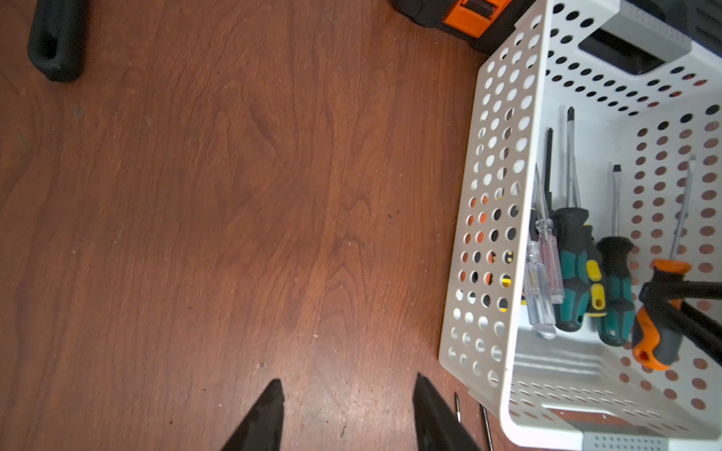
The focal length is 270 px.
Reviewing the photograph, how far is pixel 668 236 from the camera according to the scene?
0.858ft

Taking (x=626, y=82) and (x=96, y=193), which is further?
(x=626, y=82)

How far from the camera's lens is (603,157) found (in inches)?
12.13

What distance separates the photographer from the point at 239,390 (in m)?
0.193

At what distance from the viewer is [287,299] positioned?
20.9 cm

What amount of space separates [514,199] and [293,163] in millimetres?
166

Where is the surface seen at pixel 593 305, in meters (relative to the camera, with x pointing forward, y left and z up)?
(0.260, -0.220, -0.071)

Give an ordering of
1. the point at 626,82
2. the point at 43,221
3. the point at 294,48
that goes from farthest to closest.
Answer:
the point at 626,82 > the point at 294,48 > the point at 43,221

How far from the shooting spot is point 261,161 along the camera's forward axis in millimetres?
214

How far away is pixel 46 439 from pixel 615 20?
48.7 centimetres

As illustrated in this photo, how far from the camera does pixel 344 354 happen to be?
216 millimetres

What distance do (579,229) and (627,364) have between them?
132 mm

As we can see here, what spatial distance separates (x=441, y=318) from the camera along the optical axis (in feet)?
0.793

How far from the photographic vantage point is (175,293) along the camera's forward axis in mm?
188

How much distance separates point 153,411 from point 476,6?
15.03 inches

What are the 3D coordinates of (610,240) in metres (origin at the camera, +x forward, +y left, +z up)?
(0.281, -0.252, -0.015)

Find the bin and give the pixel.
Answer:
[491,197]

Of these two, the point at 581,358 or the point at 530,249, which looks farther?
the point at 581,358
